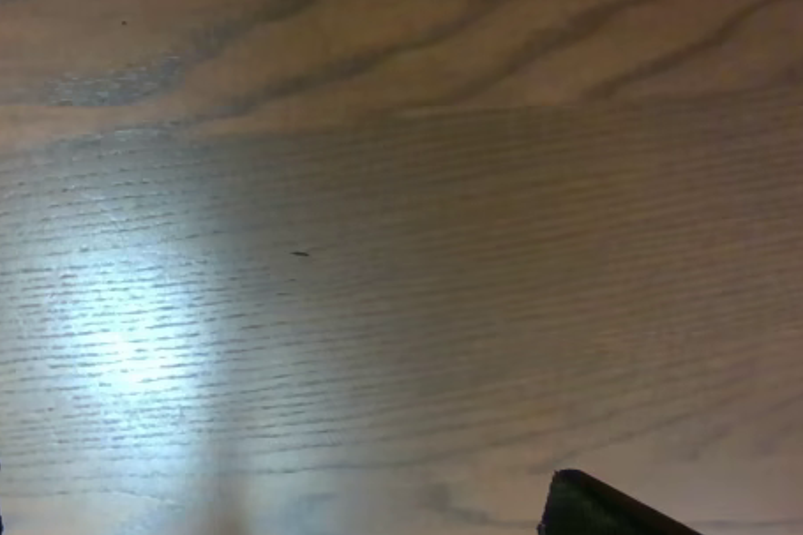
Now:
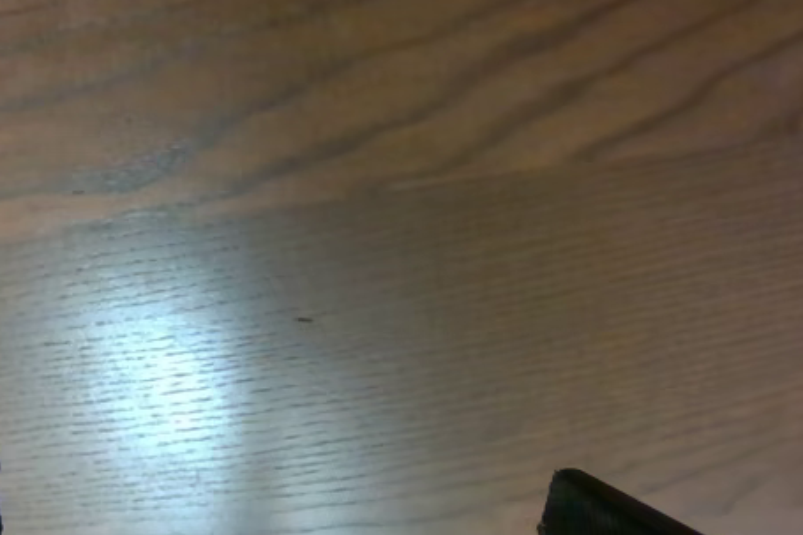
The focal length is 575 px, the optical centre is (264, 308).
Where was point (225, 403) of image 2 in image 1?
[213, 339]
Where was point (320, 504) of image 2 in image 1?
[304, 445]
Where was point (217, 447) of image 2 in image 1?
[203, 385]
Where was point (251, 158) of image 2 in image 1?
[255, 74]
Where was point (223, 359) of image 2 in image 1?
[213, 292]
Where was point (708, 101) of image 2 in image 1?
[731, 39]
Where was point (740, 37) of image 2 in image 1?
out of view
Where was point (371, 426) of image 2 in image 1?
[361, 367]
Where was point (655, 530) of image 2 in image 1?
on the gripper
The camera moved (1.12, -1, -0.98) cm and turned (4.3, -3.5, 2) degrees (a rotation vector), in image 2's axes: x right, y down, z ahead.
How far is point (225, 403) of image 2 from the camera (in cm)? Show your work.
Match in image 1: (213, 339)
Lens distortion: small
Without the rotation = (213, 339) rotated by (-4.3, 3.5, -2) degrees = (250, 384)
Shift in x = 250 - 225 = 25 px
Pixels from centre = 250 - 264 = -14 px
Depth = (focal length · move right - pixels from centre · move ahead) / shift = (575 · 1.12 - (-14) · (-0.98)) / 25 = (644 - 13.72) / 25 = 630.28 / 25 = 25.2 cm
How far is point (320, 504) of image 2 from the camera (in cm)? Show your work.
Match in image 1: (304, 445)
Lens distortion: small
Without the rotation = (304, 445) rotated by (-4.3, 3.5, -2) degrees = (346, 490)
Shift in x = 346 - 320 = 26 px
Pixels from centre = 346 - 264 = 82 px
Depth = (focal length · move right - pixels from centre · move ahead) / shift = (575 · 1.12 - 82 · (-0.98)) / 26 = (644 - (-80.36)) / 26 = 724.36 / 26 = 27.9 cm
